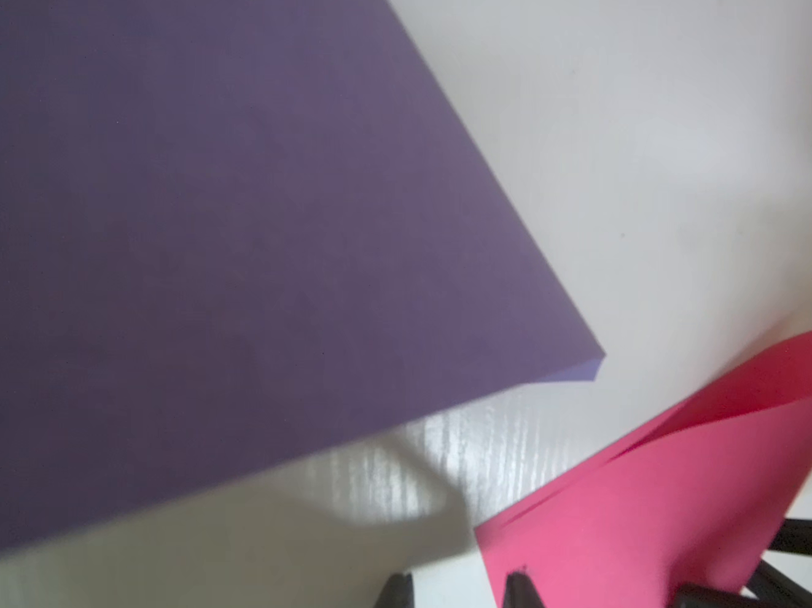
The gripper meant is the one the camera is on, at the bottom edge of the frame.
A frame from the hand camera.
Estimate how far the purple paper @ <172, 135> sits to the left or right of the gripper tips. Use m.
0.042 metres left
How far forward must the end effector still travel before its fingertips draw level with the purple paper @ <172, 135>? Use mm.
approx. 6 millimetres
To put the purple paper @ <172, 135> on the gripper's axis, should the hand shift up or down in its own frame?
up
